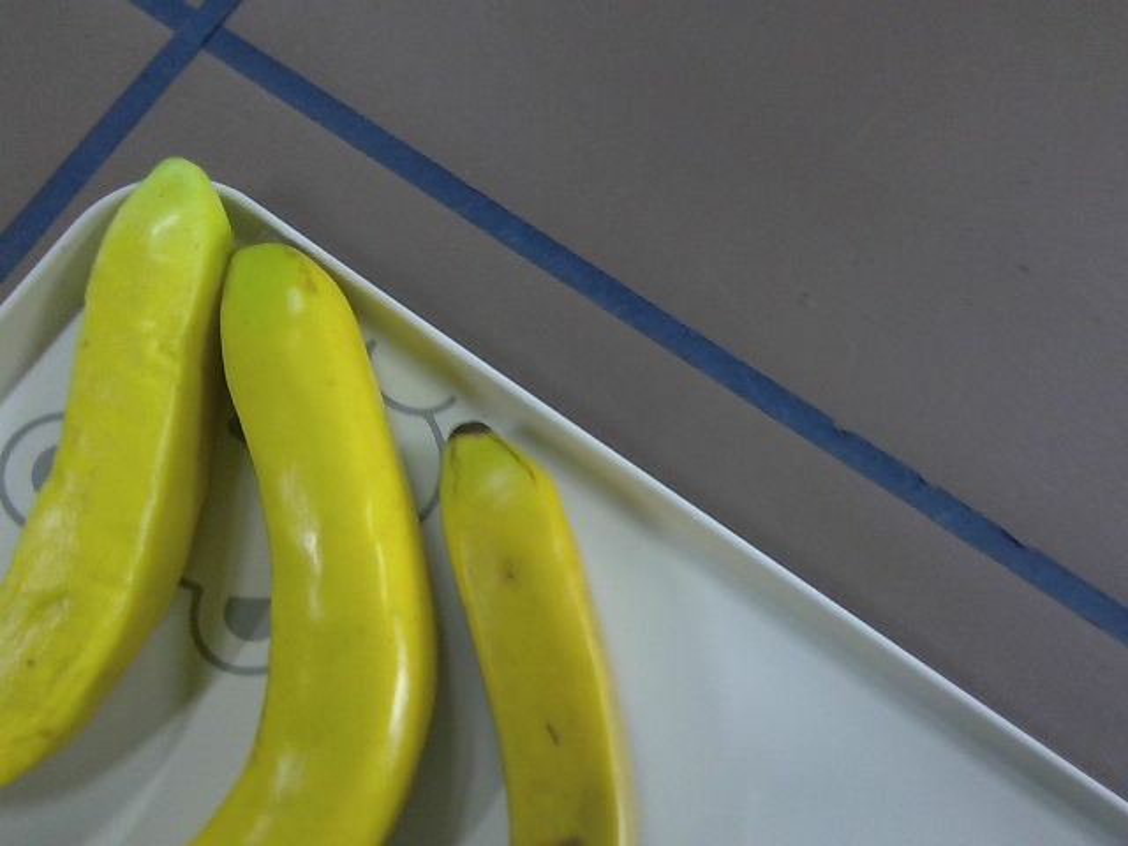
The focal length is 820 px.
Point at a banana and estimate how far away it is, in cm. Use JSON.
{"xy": [512, 545], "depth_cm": 20.3}
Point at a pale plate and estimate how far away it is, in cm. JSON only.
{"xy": [785, 727], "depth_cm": 23.0}
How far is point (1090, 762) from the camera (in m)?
0.23
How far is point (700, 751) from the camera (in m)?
0.23
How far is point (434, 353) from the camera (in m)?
0.24
